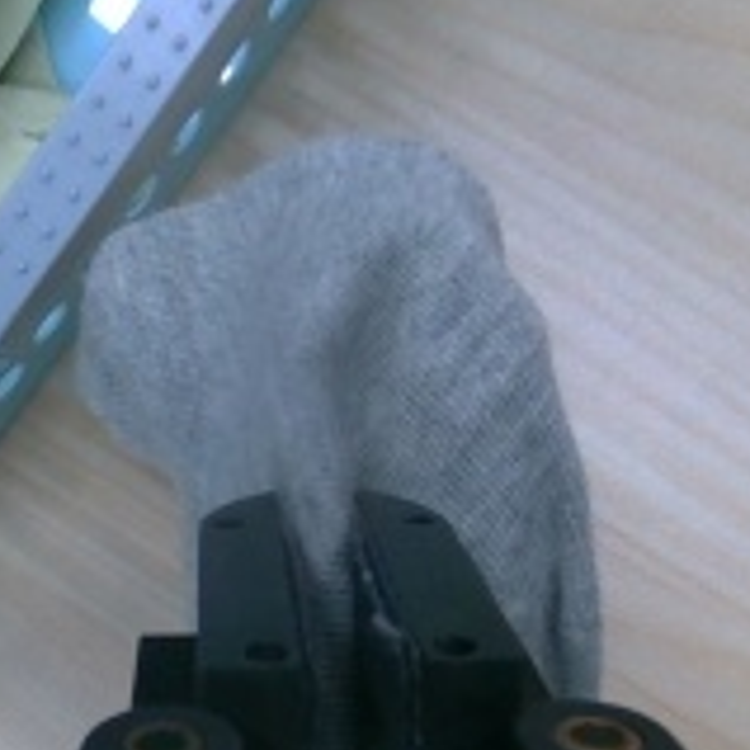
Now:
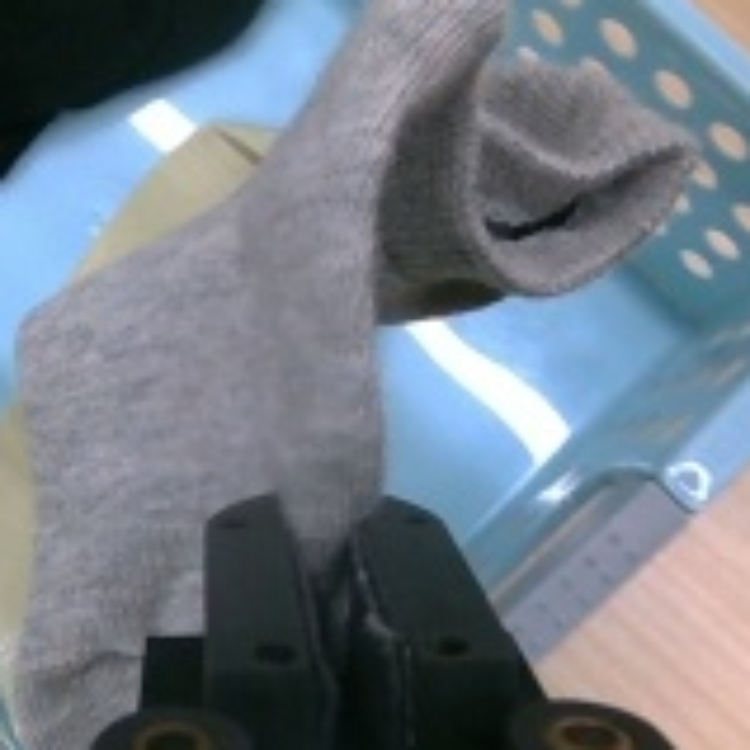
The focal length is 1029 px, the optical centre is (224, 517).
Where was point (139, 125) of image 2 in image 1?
out of view
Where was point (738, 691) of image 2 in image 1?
[571, 256]
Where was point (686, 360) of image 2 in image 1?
out of view
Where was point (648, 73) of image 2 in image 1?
out of view
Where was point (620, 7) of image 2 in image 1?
out of view
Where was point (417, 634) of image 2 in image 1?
on the gripper
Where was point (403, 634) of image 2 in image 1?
on the gripper
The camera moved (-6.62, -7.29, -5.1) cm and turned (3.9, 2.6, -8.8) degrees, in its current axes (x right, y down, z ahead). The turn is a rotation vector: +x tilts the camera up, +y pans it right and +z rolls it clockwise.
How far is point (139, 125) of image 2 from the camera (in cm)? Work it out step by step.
In image 1: out of view, so can't triangulate
Depth by eye ≈ 28.6 cm
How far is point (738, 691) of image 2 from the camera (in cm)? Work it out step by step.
In image 1: (571, 256)
Lens distortion: small
Without the rotation = (571, 256) rotated by (-3.9, -2.6, 8.8) degrees = (545, 383)
Parallax in y = 383 - 691 = -308 px
Pixels from centre = 383 - 517 = -134 px
Depth = (focal length × move down - pixels from centre × move ahead) / parallax = (1029 × (-7.29) - (-134) × (-5.1)) / (-308) = (-7501.41 - 683.4) / (-308) = -8184.81 / (-308) = 26.6 cm
